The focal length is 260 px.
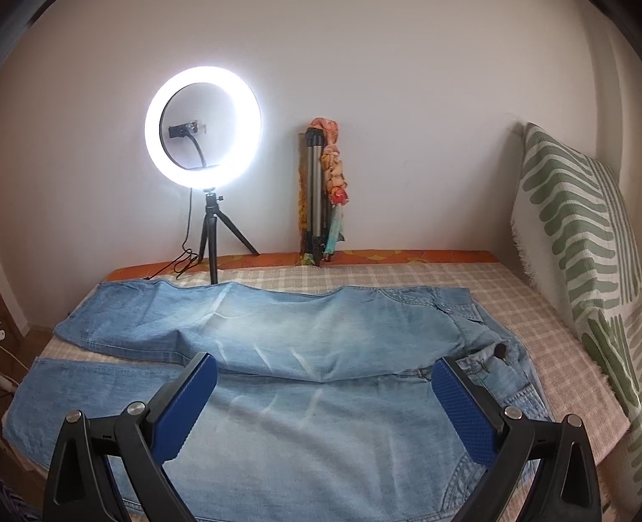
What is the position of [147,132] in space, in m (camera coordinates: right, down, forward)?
(-0.358, -0.274, 0.401)

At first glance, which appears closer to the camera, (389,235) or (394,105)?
(394,105)

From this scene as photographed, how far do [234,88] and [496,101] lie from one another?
0.610 m

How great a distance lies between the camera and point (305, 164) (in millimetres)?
539

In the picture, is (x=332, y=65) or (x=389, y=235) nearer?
(x=332, y=65)

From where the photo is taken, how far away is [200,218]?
1.998 feet

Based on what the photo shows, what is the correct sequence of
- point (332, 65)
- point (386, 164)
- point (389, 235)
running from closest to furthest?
point (332, 65) → point (386, 164) → point (389, 235)

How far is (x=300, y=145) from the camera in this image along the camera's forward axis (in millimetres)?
532

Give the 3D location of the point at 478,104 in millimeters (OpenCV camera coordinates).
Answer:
(384, -394, 468)

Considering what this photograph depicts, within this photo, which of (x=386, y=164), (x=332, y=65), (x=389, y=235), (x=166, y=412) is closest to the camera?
(x=166, y=412)

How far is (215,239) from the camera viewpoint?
1.740 feet

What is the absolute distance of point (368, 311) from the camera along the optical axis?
429 millimetres

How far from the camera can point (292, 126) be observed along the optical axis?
515mm

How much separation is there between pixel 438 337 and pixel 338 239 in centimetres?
31.5

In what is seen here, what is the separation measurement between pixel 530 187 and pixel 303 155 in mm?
568

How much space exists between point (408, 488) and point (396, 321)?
0.862 ft

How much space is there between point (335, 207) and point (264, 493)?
51.1 cm

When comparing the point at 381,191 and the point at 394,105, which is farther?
the point at 381,191

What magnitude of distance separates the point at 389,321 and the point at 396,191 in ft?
1.102

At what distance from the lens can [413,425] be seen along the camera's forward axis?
241 millimetres

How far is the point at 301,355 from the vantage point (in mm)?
349

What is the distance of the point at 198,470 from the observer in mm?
189

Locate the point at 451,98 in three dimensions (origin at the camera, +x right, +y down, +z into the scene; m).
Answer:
(0.305, -0.391, 0.469)
